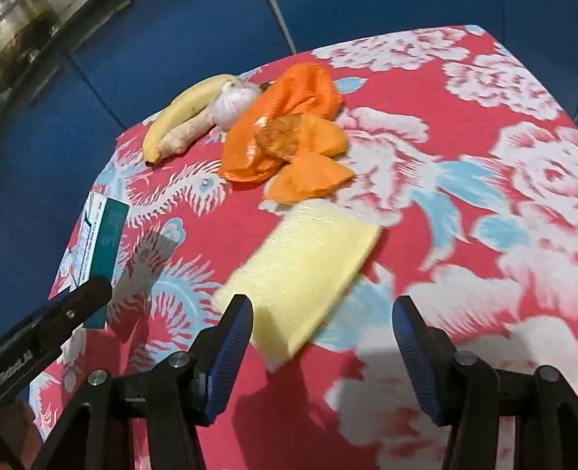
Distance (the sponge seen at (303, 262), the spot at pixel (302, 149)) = 0.085 metres
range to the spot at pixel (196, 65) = 0.460 metres
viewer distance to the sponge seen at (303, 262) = 0.143 metres
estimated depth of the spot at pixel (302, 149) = 0.192 metres
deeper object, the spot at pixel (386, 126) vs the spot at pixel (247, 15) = the spot at pixel (247, 15)
